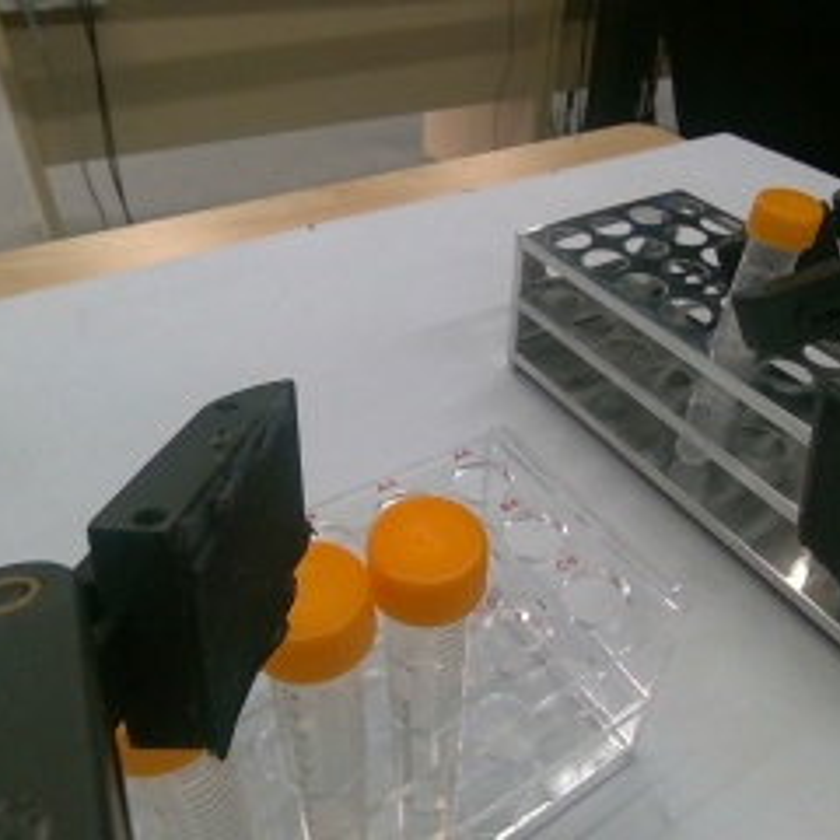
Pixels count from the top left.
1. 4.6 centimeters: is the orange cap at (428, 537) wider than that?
No.
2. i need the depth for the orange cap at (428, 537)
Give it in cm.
Roughly 13.0 centimeters.
